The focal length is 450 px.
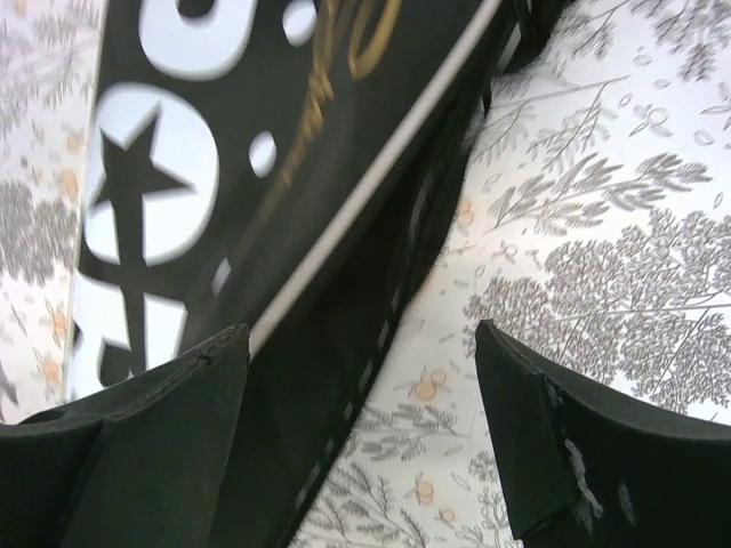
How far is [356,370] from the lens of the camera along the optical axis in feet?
0.869

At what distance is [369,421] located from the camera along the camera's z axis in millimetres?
267

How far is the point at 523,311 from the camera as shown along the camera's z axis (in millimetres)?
245

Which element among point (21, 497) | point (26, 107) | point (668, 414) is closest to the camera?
point (21, 497)

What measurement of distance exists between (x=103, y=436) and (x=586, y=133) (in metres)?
0.246

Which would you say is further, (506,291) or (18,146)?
(18,146)

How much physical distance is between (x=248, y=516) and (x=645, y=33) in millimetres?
349

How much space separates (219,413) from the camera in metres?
0.120

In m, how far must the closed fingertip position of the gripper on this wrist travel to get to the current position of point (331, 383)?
0.126

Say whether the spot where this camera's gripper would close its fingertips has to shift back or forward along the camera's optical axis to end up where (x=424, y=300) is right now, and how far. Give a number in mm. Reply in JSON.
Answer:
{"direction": "forward", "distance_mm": 106}

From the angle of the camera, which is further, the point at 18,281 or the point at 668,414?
the point at 18,281

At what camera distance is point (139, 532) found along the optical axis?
0.079 meters

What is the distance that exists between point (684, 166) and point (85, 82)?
0.356 m

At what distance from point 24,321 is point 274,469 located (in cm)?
20.7

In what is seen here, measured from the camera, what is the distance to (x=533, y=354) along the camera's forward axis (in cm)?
11.6

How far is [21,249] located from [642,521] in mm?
375

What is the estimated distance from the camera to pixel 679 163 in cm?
22.4

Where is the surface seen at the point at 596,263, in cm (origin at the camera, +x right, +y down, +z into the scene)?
(12.2, -0.8, 23.5)

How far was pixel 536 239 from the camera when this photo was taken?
240 mm

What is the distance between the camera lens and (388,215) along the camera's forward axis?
0.238 meters

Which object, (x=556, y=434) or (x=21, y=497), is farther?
(x=556, y=434)

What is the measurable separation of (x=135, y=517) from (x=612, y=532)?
3.12 inches

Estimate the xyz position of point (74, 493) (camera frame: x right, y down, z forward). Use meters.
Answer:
(-0.040, 0.030, 0.061)

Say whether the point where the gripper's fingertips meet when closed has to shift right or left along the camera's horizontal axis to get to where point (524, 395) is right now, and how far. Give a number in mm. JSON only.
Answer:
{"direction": "right", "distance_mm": 38}

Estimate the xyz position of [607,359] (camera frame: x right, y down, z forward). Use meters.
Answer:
(0.129, 0.043, 0.238)

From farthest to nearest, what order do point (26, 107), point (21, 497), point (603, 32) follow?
point (26, 107) > point (603, 32) > point (21, 497)

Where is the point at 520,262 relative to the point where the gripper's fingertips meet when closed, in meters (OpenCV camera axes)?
(0.085, -0.028, 0.094)
